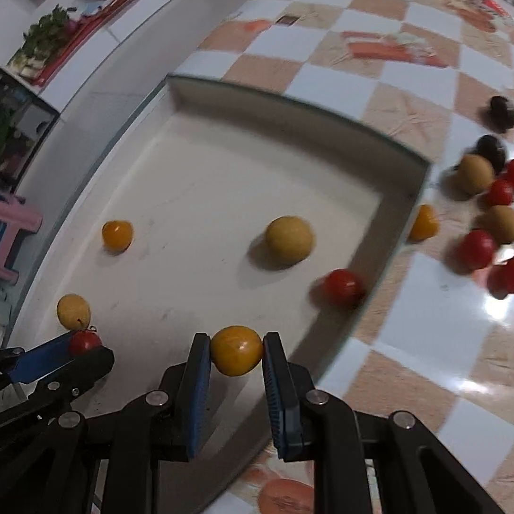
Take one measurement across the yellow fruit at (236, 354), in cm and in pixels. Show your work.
Physical size ≈ 2.0 cm
Opposite edges: (236, 325), (236, 376)
Size in the image = 376 - 325 = 51 px
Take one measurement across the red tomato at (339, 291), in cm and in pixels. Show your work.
Physical size ≈ 1.9 cm
Opposite edges: (330, 301), (356, 275)
Size in the image = √((356 - 330)² + (301 - 275)²) = 37 px
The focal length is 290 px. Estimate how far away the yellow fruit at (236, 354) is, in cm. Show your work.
Depth = focal length · physical size / size in the image = 290 · 2.0 / 51 = 11.4 cm
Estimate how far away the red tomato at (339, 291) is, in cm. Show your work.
Depth = focal length · physical size / size in the image = 290 · 1.9 / 37 = 14.9 cm
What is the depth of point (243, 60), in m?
0.23
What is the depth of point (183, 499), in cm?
15.1
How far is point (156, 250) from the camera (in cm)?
19.8
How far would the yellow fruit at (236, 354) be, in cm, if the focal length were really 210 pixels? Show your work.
Depth = focal length · physical size / size in the image = 210 · 2.0 / 51 = 8.2 cm
